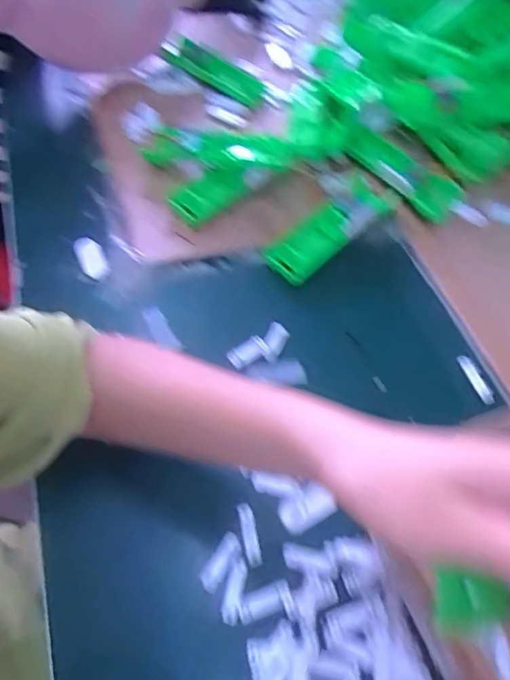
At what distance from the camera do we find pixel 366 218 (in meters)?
0.566

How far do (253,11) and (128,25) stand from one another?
303mm

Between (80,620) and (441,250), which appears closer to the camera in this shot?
(80,620)

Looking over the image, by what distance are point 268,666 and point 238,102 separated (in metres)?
0.626

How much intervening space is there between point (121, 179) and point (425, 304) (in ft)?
1.170

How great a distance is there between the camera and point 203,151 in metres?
0.585

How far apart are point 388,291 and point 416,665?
12.51 inches

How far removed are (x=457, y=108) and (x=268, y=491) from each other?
20.12 inches

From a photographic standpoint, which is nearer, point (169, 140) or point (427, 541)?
point (427, 541)

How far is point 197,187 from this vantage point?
1.887 feet

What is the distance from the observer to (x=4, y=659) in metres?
0.402

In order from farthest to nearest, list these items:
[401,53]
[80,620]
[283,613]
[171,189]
[401,53], [171,189], [80,620], [283,613]

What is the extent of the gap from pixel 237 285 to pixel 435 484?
0.361 metres

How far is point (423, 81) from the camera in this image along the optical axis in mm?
651

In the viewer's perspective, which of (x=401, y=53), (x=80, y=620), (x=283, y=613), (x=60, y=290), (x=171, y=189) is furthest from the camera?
(x=401, y=53)

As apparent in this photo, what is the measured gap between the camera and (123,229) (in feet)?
1.841

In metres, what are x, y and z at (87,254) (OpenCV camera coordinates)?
(-0.167, -0.085, 0.534)

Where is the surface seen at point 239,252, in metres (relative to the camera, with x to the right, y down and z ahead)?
(-0.016, -0.090, 0.550)

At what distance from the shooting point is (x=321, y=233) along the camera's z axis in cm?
56.1

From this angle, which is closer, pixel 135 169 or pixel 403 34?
pixel 135 169

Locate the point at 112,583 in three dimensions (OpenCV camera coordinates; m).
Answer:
(-0.111, 0.188, 0.415)

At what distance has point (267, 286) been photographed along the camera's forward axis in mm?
535

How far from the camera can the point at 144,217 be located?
0.569m
